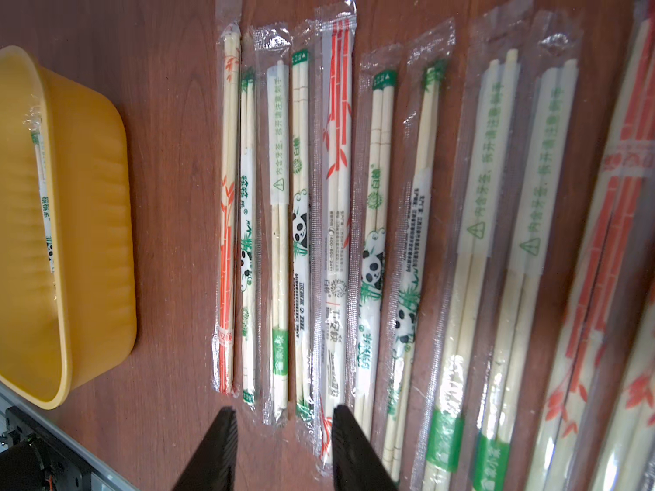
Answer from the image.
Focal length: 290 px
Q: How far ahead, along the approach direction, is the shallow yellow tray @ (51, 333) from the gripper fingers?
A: 0.175 m
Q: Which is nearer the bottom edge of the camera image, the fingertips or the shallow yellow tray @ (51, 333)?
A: the fingertips
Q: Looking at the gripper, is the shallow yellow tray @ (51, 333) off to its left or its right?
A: left
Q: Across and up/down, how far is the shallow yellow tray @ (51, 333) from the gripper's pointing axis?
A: left by 0.249 m / down by 0.111 m
